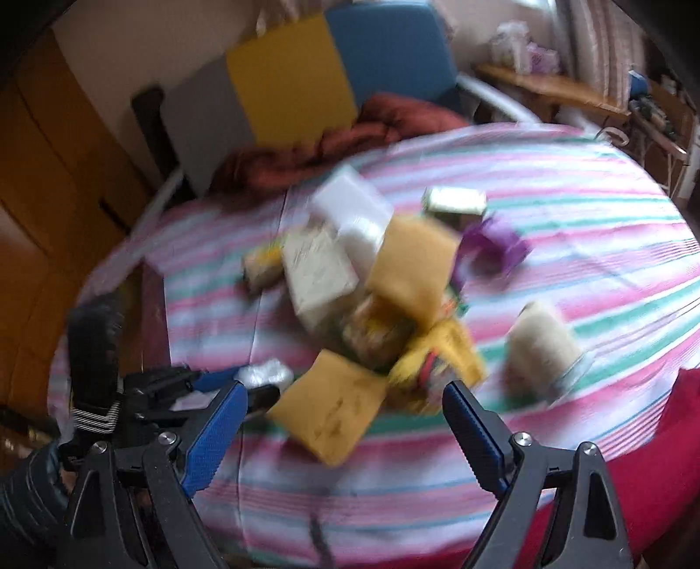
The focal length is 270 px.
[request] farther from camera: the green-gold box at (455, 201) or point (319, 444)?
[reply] Farther: the green-gold box at (455, 201)
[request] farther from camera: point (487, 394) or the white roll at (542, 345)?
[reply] Farther: point (487, 394)
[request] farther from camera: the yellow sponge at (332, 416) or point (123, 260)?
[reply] Farther: point (123, 260)
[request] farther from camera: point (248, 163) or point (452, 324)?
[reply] Farther: point (248, 163)
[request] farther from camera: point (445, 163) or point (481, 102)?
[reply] Farther: point (481, 102)
